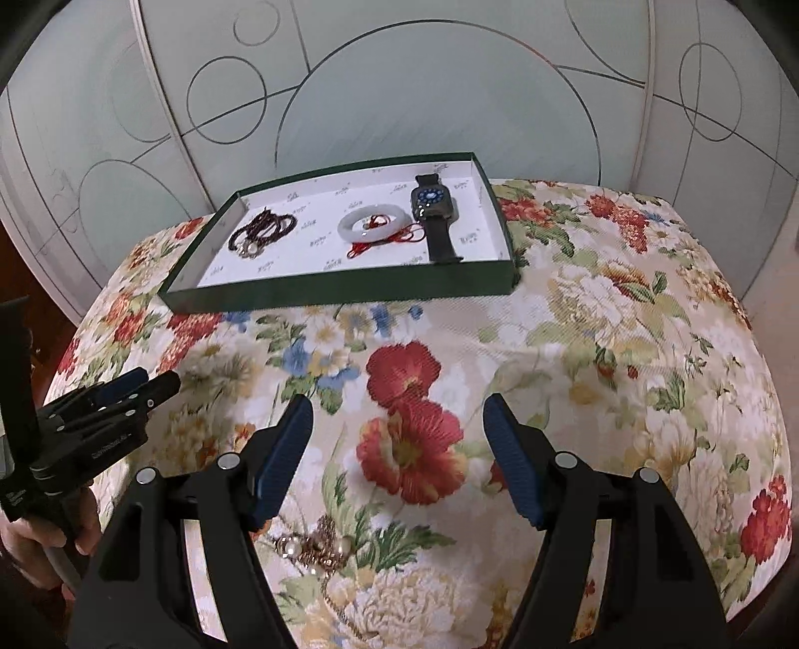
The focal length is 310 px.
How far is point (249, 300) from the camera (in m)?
0.237
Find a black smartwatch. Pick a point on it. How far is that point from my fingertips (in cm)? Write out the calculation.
Where the fingertips would meet: pixel (401, 407), depth ~ 12.9 cm
Black smartwatch: pixel (431, 201), depth ~ 27.5 cm
Forward = object depth - fingertip depth = 27.5 - 12.9 = 14.6 cm
Right of the fingertips ~ 3.0 cm
Down from the fingertips ~ -15.2 cm
Straight-line distance = sqrt(forward**2 + right**2 + down**2) = sqrt(14.6**2 + 3.0**2 + (-15.2)**2) = 21.3 cm
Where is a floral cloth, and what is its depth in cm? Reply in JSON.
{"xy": [622, 348], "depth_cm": 17.4}
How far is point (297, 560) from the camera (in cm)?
12.2
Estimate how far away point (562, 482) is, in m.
0.065
